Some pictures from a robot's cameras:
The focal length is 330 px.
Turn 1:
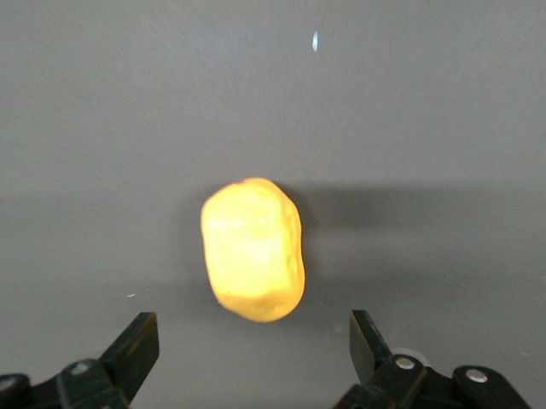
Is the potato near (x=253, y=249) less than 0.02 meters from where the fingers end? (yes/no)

no

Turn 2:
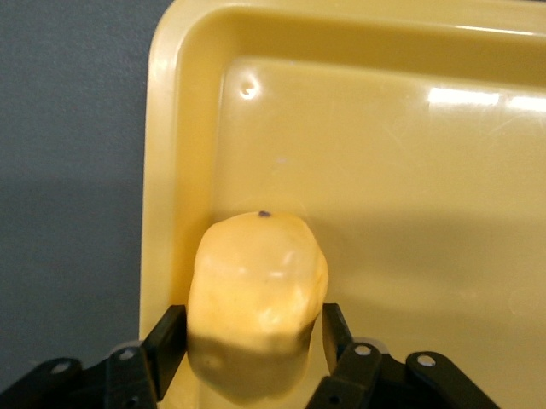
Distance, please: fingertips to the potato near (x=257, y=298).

0.047 meters

